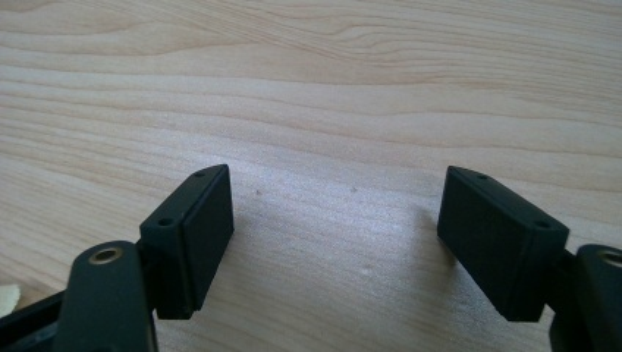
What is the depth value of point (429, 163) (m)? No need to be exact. 0.12
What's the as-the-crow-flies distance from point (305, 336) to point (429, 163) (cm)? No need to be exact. 7
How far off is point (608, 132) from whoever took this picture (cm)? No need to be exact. 12
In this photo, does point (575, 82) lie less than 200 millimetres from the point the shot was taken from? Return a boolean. True
